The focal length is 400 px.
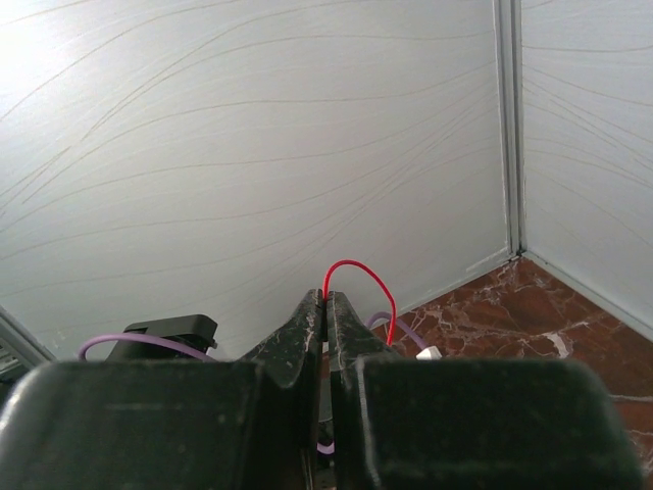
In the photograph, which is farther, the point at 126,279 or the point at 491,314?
the point at 491,314

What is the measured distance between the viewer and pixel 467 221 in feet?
2.963

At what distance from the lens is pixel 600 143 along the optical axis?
641mm

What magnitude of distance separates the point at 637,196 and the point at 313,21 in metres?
0.571

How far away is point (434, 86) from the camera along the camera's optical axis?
2.366 feet

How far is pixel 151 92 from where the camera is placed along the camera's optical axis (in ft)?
1.936

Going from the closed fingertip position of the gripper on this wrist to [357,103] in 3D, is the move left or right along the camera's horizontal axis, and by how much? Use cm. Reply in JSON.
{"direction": "right", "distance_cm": 5.5}

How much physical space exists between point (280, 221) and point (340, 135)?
0.193 meters

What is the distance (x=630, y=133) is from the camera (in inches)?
23.06

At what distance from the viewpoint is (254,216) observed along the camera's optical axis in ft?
2.427

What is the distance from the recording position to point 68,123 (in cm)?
57.7

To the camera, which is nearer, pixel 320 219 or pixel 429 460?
pixel 429 460

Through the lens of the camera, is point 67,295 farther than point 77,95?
Yes

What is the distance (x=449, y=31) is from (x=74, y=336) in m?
0.873

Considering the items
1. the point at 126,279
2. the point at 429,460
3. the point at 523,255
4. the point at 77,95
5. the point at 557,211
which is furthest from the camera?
the point at 523,255

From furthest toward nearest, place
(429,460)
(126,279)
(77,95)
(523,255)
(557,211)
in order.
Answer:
(523,255) → (557,211) → (126,279) → (77,95) → (429,460)

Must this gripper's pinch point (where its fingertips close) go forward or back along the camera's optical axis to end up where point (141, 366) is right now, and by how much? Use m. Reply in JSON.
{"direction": "back", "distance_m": 0.115}

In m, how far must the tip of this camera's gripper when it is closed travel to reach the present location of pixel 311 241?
0.656

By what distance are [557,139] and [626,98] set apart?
0.508ft

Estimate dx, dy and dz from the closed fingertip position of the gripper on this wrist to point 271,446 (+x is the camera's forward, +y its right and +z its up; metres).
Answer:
(-0.106, -0.001, -0.003)

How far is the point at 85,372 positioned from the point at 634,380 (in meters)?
0.813

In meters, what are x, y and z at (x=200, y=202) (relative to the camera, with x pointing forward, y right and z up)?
(0.696, -0.224, 0.079)

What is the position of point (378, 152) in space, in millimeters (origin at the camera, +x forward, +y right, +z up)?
(752, 92, 179)

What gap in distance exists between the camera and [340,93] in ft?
2.212

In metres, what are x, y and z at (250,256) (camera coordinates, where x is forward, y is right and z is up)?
(0.778, -0.153, -0.017)

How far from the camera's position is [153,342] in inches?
16.07

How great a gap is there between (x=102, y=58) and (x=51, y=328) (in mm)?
485
